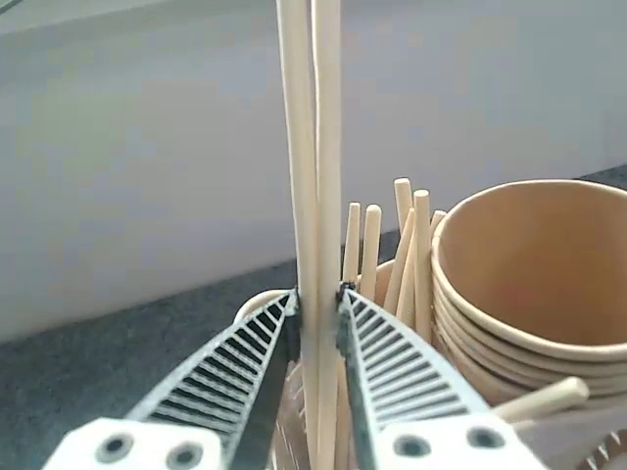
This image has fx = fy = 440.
the cups at (529, 264) depth (from camera) (metres): 0.173
depth to point (140, 251) (metres): 0.378
point (148, 150) z distance from camera (metres): 0.330
point (496, 180) camera depth (metres): 0.439
point (87, 276) depth (from camera) (metres): 0.380
depth at point (595, 40) (metres): 0.376
